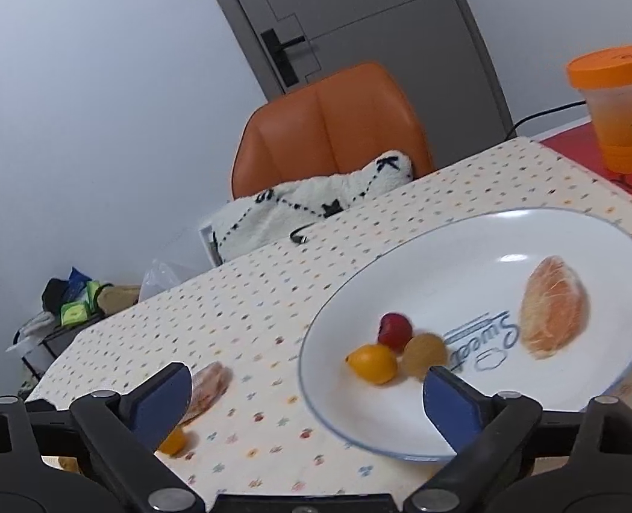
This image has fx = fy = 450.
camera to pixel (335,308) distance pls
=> About 29.6 centimetres from the camera.
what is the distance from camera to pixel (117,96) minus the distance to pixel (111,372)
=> 117.3 centimetres farther.
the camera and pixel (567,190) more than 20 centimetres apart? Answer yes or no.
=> Yes.
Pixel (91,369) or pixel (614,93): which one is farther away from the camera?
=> Pixel (91,369), it's more distant.
